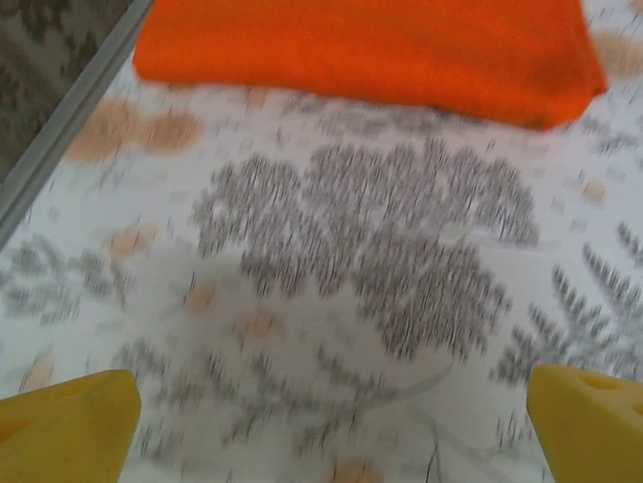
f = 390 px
Question: Guess how far the point at (276, 286) is from the lens.
Answer: around 16.5 centimetres

Question: Given the point at (55, 172) and the point at (459, 417), return the one closer to the camera.
Answer: the point at (459, 417)

Question: Tell me if the orange shirt at (372, 51) is nearer to the camera than 40 centimetres. (Y/N)
Answer: Y

Question: Work out how far the point at (409, 245) is from the camera's viewpoint.
Answer: around 17.0 centimetres

Question: Guess how far the point at (65, 340) is from the lens.
Answer: around 16.0 centimetres

Question: Looking at this photo, is the point at (227, 172) or the point at (492, 258) farther from where the picture was taken?
Answer: the point at (227, 172)

Question: Taking depth into account, what's the distance between the point at (409, 245) and the orange shirt at (372, 51)?
Answer: around 9.6 centimetres

Question: Determine the distance from the point at (55, 172) to the point at (65, 340).
Answer: around 9.4 centimetres

